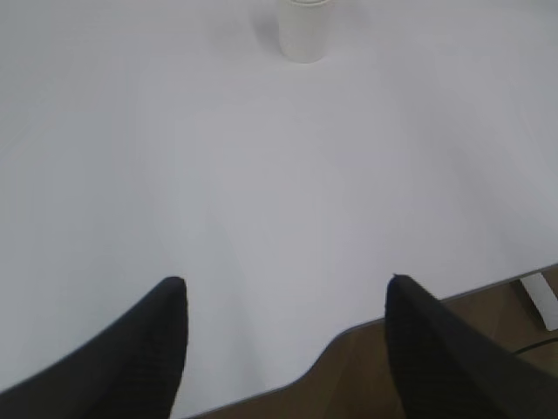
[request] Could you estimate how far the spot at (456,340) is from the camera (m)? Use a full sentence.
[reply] In camera coordinates, the spot at (456,340) has a depth of 0.085 meters.
